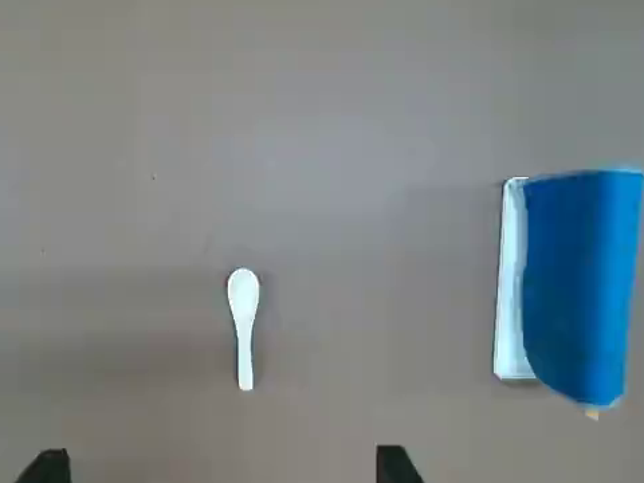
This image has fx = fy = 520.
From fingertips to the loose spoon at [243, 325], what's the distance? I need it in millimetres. approx. 449 millimetres
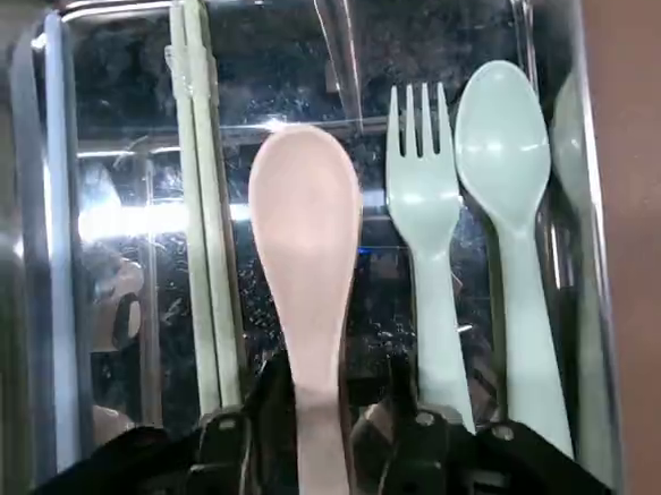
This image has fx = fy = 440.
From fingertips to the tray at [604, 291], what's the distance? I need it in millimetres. approx. 94 millimetres
